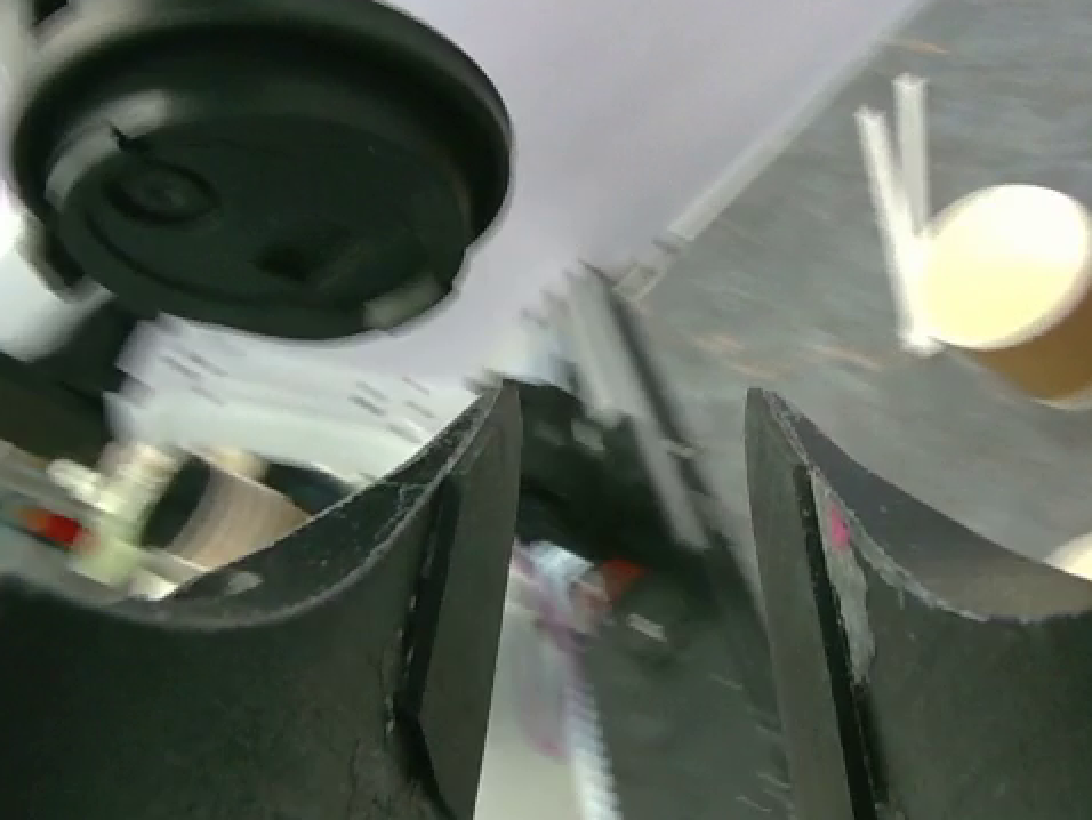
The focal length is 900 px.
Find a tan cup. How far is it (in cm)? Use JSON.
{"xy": [1017, 293], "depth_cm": 40.4}
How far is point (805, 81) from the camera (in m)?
0.83
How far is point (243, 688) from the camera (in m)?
0.05
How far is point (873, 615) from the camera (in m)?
0.07
